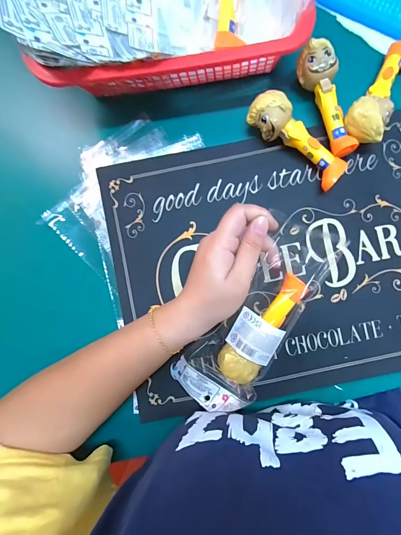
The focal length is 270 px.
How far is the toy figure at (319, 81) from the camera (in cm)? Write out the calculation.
Opposite edges: (311, 38), (341, 158)
Actual size ≈ 13.7 cm
Size in the image = √((341 - 311)² + (158 - 38)²) = 124 px
Distance = focal length × actual size / size in the image = 270 × 13.7 / 124 = 29.8 cm
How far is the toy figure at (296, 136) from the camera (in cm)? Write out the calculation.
Opposite edges: (255, 97), (336, 182)
Actual size ≈ 12.9 cm
Size in the image = √((336 - 255)² + (182 - 97)²) = 117 px
Distance = focal length × actual size / size in the image = 270 × 12.9 / 117 = 29.8 cm
